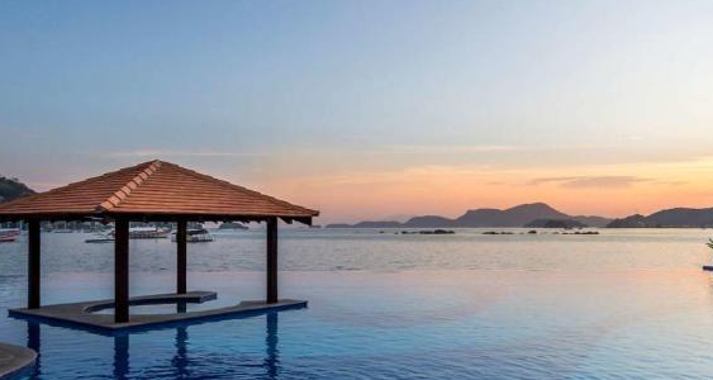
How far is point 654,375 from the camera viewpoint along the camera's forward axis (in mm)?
9014

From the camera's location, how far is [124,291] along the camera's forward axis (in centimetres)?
1333

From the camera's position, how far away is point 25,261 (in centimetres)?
4546

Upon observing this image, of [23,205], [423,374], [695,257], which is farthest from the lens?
[695,257]

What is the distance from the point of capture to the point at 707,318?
45.9 ft

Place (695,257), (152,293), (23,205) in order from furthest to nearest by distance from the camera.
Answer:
(695,257) > (152,293) > (23,205)

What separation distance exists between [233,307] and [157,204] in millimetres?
3732

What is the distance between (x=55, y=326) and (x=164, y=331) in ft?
8.50

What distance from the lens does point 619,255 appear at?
184 feet

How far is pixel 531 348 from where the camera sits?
36.9 feet

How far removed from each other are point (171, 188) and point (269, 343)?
5102 mm

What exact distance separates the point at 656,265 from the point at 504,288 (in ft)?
62.1

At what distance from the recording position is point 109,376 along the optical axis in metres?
9.51

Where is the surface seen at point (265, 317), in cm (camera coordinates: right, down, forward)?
(-228, 322, 1539)

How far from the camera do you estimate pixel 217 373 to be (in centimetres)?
976

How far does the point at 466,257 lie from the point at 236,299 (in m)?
33.7

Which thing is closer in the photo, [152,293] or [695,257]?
[152,293]

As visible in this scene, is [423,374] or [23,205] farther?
[23,205]

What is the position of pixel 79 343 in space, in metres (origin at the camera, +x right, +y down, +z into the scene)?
(-5.35, 2.98, 12.03)

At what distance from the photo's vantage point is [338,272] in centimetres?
3144

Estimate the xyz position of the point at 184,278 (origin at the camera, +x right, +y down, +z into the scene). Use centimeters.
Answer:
(-519, 267, 1861)

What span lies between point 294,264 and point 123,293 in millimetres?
28944
